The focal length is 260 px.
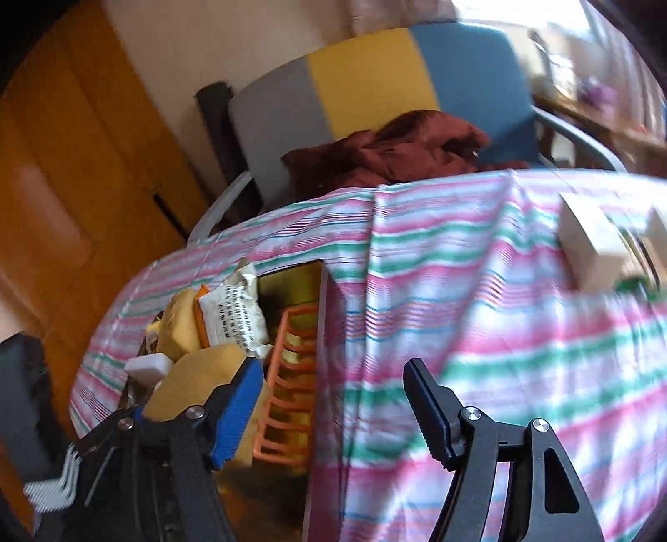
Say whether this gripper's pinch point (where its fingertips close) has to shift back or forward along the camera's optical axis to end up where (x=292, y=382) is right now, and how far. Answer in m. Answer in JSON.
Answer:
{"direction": "forward", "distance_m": 0.071}

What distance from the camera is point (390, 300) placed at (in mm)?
232

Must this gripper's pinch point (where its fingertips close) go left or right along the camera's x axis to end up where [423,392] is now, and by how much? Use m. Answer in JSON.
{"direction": "right", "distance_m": 0.033}

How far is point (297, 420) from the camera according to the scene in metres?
0.179

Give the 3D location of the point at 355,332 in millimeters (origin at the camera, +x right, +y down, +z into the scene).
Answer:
(21, 35, 224)

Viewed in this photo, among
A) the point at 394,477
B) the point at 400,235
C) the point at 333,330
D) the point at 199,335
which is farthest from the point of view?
the point at 400,235

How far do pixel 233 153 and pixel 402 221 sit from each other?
3.122ft

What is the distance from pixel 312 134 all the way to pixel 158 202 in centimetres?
78.8

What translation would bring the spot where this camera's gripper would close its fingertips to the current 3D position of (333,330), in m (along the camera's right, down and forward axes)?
(0.000, -0.008, 0.063)

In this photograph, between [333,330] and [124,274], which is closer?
[333,330]

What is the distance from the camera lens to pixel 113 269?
73.9 centimetres

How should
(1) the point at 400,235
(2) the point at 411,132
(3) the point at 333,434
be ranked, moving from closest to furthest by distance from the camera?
(3) the point at 333,434, (1) the point at 400,235, (2) the point at 411,132

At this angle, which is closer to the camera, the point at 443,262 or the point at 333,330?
the point at 333,330

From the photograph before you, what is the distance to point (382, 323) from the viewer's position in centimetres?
21.9

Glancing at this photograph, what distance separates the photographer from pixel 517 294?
183 mm

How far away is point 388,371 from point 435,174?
51.9 cm

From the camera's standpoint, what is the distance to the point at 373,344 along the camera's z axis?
0.685 feet

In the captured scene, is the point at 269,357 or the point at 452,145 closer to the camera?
the point at 269,357

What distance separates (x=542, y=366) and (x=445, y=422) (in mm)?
138

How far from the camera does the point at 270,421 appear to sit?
0.162 metres

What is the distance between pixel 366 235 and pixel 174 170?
1.270 meters

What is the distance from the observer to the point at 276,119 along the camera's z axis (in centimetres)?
76.2

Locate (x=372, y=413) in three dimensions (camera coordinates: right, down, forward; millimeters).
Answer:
(29, 88, 172)

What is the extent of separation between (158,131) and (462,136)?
1.390 m

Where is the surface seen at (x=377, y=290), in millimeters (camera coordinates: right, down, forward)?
(42, -2, 242)

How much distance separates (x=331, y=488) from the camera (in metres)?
0.123

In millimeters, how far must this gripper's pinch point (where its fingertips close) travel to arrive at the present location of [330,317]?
63
